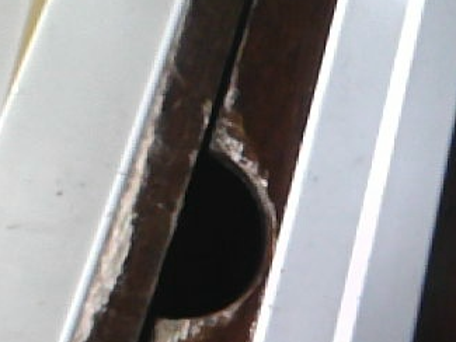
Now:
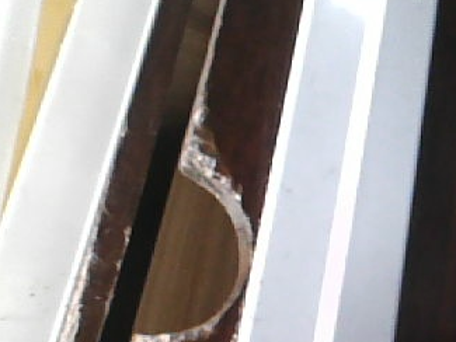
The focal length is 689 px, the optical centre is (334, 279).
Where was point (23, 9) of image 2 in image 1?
out of view
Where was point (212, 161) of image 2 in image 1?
moved
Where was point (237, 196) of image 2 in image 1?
moved
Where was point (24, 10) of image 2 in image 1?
out of view
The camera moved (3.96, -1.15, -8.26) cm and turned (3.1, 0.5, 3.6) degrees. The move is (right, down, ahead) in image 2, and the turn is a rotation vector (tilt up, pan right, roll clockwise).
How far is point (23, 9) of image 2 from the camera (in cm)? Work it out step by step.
Same point in image 1: out of view, so can't triangulate
Estimated depth ≈ 25.2 cm
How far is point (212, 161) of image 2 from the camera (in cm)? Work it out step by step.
Same point in image 1: it moved, so can't triangulate
Estimated depth ≈ 15.8 cm
